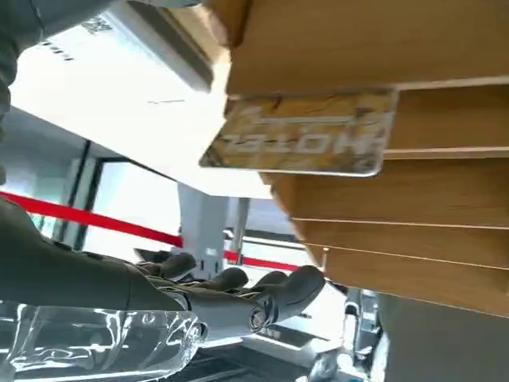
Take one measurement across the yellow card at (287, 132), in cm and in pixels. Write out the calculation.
Physical size ≈ 5.2 cm
Edge pixels: (219, 132), (389, 132)
Apparent size = 389 - 219 = 170 px
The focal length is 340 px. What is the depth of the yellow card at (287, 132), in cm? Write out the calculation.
Distance from the camera = focal length · physical size / apparent size = 340 · 5.2 / 170 = 10.4 cm
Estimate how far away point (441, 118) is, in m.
0.114
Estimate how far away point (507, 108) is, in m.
0.105
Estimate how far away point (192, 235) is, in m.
1.494
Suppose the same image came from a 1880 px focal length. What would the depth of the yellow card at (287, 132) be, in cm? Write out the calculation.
Distance from the camera = focal length · physical size / apparent size = 1880 · 5.2 / 170 = 57.5 cm
